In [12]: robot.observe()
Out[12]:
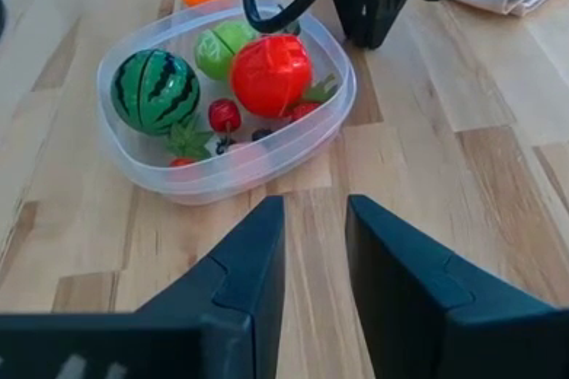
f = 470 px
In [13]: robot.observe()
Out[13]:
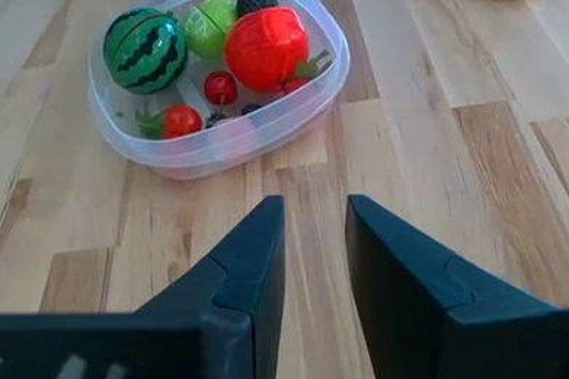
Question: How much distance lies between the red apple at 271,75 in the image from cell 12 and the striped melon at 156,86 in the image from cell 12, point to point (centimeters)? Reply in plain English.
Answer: About 7.4 cm.

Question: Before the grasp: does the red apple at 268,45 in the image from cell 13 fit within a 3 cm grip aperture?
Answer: no

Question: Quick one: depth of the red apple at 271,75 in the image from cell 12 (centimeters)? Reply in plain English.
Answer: 30.4 cm or so.

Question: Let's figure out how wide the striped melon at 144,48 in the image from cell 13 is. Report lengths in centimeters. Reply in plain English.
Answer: Around 5.5 cm across.

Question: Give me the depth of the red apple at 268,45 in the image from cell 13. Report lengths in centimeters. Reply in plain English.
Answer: Approximately 30.0 cm.

